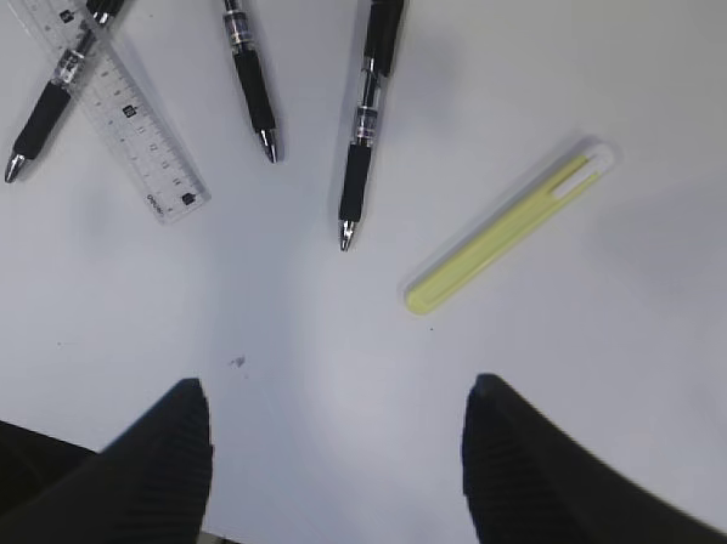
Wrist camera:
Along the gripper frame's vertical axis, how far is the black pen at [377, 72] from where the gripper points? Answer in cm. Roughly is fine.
up: 4 cm

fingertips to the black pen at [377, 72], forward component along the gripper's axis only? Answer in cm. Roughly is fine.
around 21 cm

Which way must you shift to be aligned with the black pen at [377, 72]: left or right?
right

